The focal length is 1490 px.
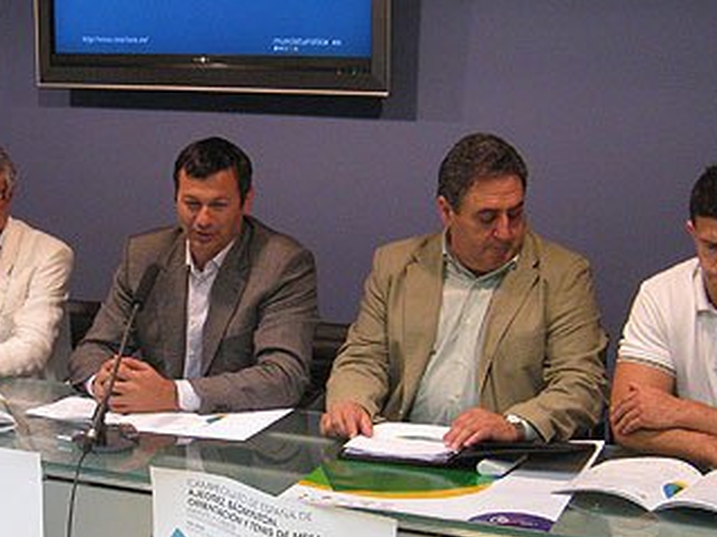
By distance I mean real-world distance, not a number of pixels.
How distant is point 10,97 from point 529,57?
1.84m

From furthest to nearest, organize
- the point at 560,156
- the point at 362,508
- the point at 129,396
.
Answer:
1. the point at 560,156
2. the point at 129,396
3. the point at 362,508

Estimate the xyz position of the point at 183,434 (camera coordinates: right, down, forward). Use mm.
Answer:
(-352, 334, 2957)

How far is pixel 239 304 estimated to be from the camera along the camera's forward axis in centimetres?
352

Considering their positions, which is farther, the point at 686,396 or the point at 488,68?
the point at 488,68

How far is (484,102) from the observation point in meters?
4.45

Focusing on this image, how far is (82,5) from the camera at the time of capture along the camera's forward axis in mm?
4836

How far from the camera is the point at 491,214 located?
314 centimetres

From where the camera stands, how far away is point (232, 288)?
3539mm

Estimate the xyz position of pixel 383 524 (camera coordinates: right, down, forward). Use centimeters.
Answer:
(4, 42, 244)

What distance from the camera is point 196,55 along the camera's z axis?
15.4ft

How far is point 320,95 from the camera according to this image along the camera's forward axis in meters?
4.62

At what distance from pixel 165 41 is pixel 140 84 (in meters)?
0.17

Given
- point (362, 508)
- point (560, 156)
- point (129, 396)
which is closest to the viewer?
point (362, 508)

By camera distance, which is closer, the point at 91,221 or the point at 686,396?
the point at 686,396

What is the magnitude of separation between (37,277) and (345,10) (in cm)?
132

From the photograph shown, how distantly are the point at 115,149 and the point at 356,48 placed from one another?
96cm

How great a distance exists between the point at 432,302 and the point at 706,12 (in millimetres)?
1425

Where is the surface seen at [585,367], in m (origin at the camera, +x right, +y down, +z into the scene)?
(0.48, 0.21, 3.18)

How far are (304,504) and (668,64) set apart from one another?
222 centimetres

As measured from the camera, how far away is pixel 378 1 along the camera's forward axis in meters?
4.42

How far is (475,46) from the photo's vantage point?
444 centimetres

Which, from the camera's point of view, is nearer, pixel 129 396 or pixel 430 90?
pixel 129 396
